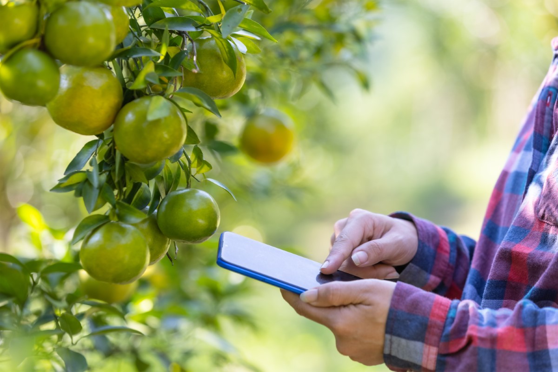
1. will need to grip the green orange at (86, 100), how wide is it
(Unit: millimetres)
61 mm
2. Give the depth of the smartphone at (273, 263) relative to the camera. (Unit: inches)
33.5 in
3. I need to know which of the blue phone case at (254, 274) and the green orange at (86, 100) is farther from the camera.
the blue phone case
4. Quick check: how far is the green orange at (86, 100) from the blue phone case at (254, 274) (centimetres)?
24.1 cm
